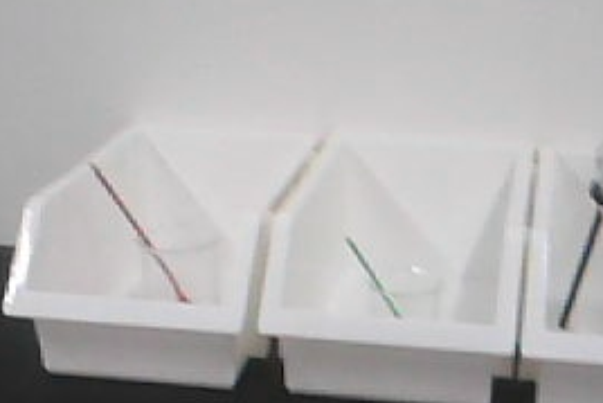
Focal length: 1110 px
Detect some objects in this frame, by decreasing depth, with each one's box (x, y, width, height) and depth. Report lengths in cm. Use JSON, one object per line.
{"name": "white plastic bin", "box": [2, 126, 311, 261], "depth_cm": 74.3}
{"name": "clear plastic cup", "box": [135, 236, 88, 68], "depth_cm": 74.1}
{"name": "clear plastic cup", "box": [369, 261, 74, 59], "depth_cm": 69.4}

